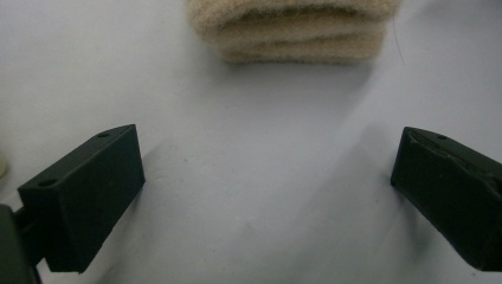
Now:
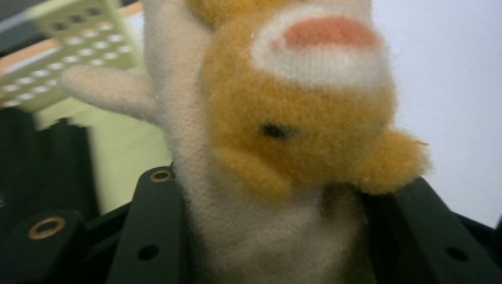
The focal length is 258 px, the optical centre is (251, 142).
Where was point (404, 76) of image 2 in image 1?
out of view
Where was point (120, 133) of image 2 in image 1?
out of view
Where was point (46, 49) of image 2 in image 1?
out of view
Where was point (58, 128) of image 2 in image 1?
out of view
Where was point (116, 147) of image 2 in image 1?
out of view
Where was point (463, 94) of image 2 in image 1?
out of view
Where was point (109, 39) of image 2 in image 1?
out of view
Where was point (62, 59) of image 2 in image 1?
out of view
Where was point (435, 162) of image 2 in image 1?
out of view
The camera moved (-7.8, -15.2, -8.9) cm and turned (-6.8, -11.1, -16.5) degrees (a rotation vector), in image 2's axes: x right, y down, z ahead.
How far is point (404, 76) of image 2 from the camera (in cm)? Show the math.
In image 1: out of view, so can't triangulate
Estimated depth ≈ 24.8 cm
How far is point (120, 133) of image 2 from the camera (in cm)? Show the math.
In image 1: out of view, so can't triangulate
Estimated depth ≈ 24.5 cm
